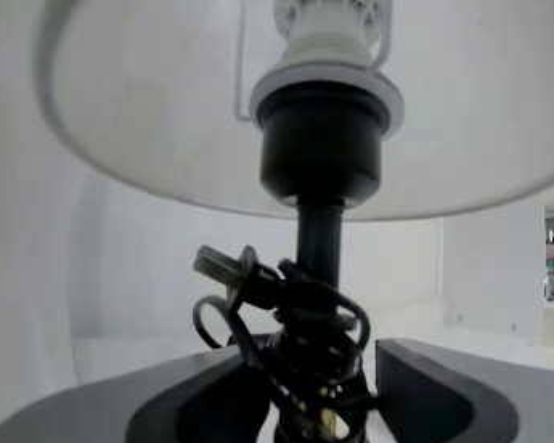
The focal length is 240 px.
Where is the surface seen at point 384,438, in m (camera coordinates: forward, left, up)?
(0.169, -0.094, -0.213)

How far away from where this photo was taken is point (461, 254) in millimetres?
466

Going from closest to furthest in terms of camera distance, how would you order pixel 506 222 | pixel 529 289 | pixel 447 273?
1. pixel 529 289
2. pixel 506 222
3. pixel 447 273

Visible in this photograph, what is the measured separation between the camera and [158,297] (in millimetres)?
263

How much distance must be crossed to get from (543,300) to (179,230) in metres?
0.65

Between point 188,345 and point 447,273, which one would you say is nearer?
point 188,345

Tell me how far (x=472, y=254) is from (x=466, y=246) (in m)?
0.03

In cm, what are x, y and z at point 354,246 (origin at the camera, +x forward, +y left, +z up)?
(37.9, -12.5, -4.1)

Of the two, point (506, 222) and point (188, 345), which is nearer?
point (188, 345)

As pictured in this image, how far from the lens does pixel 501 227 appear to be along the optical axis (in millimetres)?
387

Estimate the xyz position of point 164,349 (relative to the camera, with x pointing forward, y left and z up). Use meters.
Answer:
(0.243, 0.127, -0.136)

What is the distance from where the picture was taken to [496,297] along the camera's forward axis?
379mm

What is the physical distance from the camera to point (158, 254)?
0.876ft

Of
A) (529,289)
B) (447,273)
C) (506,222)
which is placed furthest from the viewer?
(447,273)

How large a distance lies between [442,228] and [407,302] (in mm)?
229

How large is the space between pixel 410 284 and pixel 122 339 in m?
0.49

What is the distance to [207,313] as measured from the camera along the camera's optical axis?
0.938 ft

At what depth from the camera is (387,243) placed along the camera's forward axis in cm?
41.5

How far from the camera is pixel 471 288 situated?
43.5 centimetres

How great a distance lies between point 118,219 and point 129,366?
0.15 meters

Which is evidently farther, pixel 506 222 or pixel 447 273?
pixel 447 273

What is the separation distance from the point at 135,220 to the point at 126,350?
0.14 m

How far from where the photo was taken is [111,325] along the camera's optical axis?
239 millimetres
